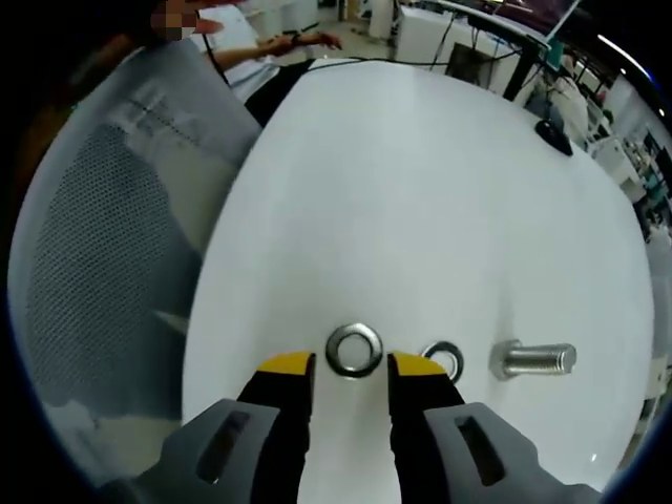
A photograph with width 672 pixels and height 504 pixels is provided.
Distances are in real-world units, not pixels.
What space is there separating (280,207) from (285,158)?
56mm

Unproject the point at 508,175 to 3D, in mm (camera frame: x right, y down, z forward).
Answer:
(186, -91, 188)

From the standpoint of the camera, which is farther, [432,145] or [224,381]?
[432,145]

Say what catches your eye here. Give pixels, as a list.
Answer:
- upright bolt (534, 360)

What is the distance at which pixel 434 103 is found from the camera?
9.09 inches

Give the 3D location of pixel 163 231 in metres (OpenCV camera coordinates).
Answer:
(-0.143, -0.020, 0.132)

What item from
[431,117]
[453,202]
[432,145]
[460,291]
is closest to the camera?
[460,291]

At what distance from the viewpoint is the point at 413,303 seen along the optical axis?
142 millimetres

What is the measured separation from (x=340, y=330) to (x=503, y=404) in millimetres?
147

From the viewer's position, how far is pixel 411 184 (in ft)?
0.58

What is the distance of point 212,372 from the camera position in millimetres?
123

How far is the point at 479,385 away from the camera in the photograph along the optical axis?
0.12m

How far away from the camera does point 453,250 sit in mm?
156

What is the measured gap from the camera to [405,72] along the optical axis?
0.27 m

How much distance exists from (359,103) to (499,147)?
0.18m

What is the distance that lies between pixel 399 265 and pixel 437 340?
0.194 feet

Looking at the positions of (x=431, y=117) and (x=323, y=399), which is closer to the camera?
(x=323, y=399)

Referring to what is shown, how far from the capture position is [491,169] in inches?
7.46
